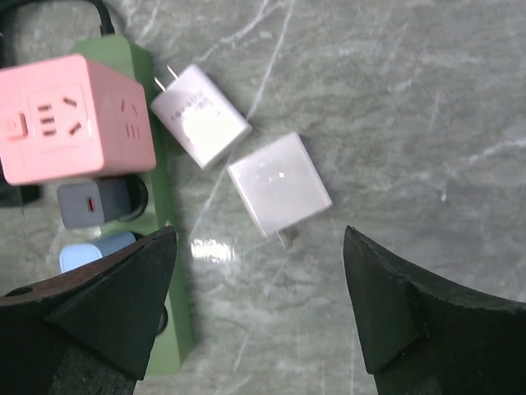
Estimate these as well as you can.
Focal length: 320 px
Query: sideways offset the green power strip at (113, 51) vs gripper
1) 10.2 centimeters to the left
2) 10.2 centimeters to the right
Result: 1
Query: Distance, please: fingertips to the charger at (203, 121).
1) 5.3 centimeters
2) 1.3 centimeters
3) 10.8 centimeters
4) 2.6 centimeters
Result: 3
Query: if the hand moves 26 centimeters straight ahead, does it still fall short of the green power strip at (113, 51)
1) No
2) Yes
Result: 1
